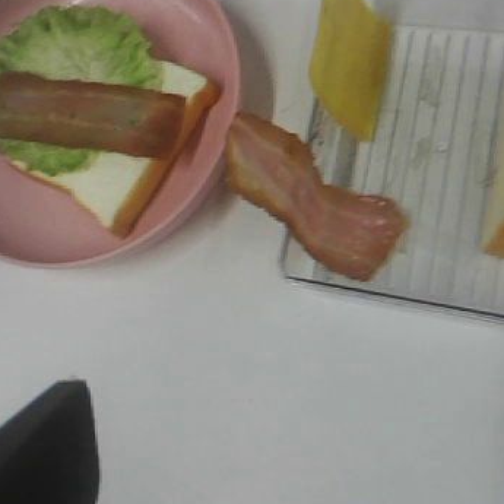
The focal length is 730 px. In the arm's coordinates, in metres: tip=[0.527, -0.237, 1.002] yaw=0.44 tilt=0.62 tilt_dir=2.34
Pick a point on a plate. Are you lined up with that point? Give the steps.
Plate: at (19, 218)
Where the gripper would land if lowered straight down: (405, 399)
Gap right in the picture ≈ -0.228 m
Gap up in the picture ≈ 0.107 m
Picture right, in the arm's axes = (cos(yaw), sin(yaw)) = (cos(0.44), sin(0.44)) = (0.905, 0.426)
Picture up, in the arm's axes = (-sin(yaw), cos(yaw)) = (-0.426, 0.905)
Move = gap right · picture right + gap up · picture up = -0.228 · (0.905, 0.426) + 0.107 · (-0.426, 0.905) = (-0.252, 0.000) m
Target = tip + move = (0.527, -0.237) + (-0.252, 0.000) = (0.275, -0.237) m
Distance to move = √((-0.252)² + 0.000²) = 0.252 m
Lined up (within 0.02 m)? 0.252 ≥ 0.02, so no
